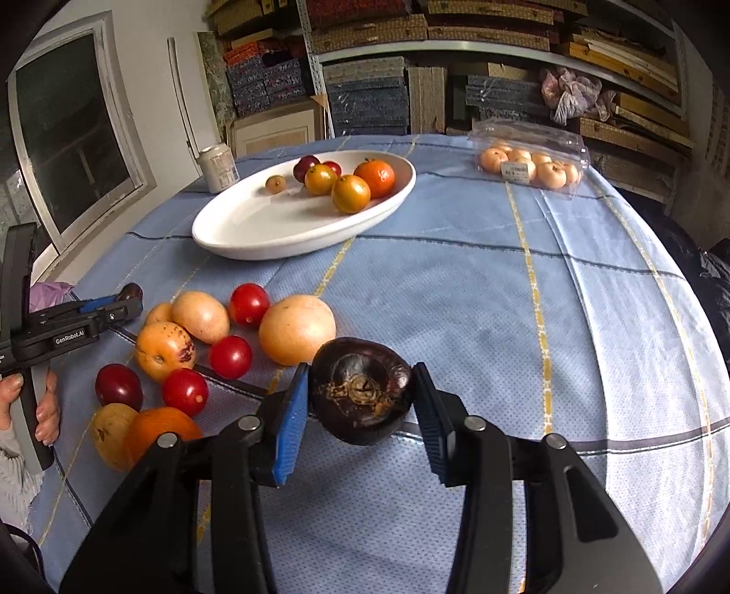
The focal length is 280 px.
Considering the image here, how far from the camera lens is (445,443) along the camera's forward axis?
0.233 ft

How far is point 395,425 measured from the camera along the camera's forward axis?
106 millimetres

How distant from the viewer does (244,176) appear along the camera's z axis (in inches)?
19.91

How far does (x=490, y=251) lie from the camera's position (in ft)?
0.71

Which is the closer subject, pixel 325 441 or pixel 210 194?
pixel 325 441

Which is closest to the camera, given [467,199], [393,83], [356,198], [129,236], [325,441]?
[325,441]

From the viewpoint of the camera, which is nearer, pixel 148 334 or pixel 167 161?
pixel 148 334

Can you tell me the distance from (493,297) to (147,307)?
32.5cm

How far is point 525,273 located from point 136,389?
30.0cm

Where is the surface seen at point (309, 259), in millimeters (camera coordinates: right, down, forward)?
(-45, -36, 240)

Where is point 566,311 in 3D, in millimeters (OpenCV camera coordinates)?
(147, 7, 161)

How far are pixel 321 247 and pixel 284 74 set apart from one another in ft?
5.01

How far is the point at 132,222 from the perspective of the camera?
38.89 inches

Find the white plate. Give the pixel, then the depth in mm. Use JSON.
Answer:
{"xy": [237, 229], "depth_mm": 300}

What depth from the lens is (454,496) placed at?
10.0cm

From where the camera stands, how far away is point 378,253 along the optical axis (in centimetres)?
23.5

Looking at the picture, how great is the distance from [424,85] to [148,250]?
4.145 ft

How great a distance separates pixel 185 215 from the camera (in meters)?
0.41
